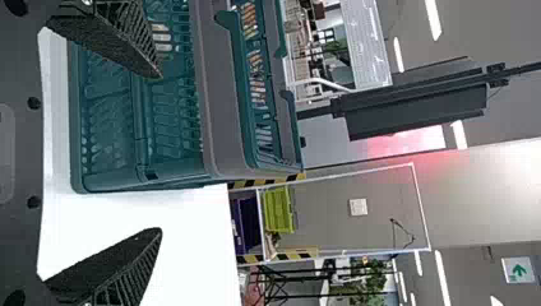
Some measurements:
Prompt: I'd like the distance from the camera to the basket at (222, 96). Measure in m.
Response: Looks like 0.303 m.

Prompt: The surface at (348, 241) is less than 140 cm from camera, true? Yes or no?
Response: No.

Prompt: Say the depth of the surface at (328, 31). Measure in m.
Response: That's 8.689 m.

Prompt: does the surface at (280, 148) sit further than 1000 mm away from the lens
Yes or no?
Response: No.

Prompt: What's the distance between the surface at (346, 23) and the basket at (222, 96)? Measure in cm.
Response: Estimated: 155.1 cm.

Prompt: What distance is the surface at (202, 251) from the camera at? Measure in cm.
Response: The surface at (202, 251) sits about 62.3 cm away.

